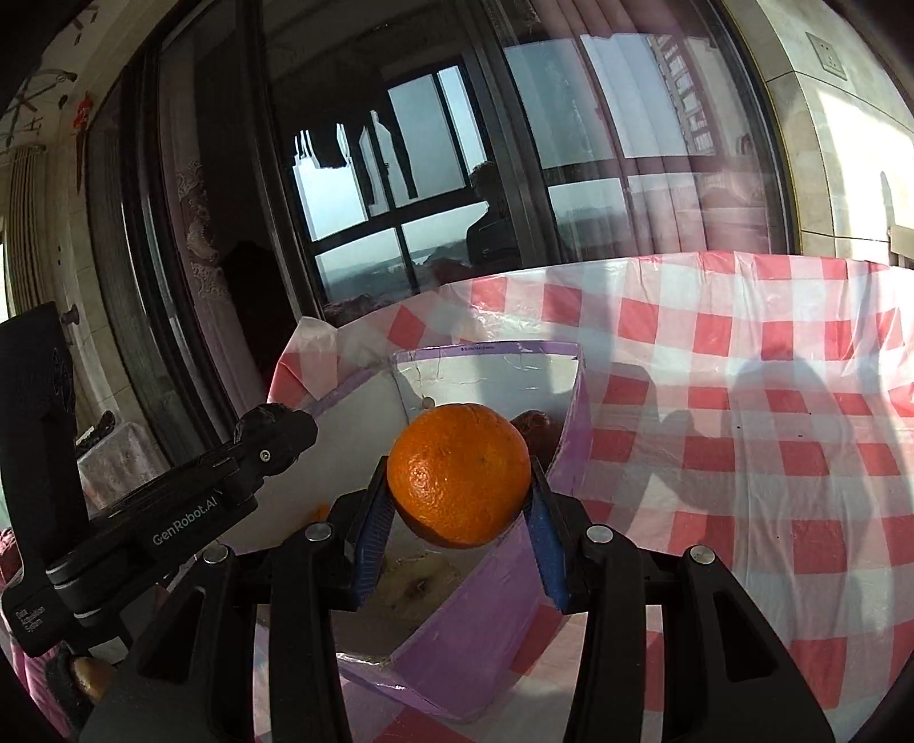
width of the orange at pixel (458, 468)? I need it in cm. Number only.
4.4
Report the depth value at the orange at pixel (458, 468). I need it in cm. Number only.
9.6
